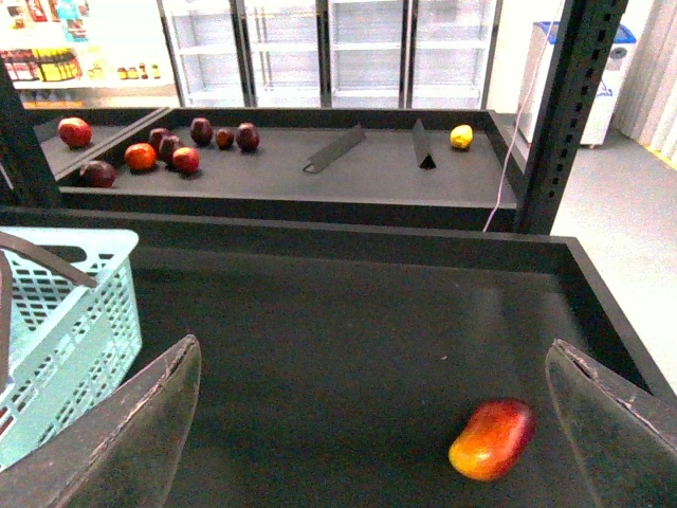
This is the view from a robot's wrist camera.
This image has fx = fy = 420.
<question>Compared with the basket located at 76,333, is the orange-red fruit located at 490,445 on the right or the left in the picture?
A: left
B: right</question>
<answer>B</answer>
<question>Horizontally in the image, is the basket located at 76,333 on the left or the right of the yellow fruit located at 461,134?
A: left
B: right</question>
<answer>A</answer>
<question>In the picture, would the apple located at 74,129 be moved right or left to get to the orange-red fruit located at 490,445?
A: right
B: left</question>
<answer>A</answer>
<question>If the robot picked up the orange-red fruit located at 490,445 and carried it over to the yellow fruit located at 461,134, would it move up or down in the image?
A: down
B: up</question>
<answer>B</answer>
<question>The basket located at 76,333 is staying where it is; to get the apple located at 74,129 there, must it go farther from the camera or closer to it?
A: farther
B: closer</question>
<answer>B</answer>
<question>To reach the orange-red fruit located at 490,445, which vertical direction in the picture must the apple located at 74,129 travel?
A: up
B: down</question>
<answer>B</answer>
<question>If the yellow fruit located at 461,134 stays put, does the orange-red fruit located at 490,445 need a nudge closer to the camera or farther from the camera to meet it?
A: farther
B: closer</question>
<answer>A</answer>
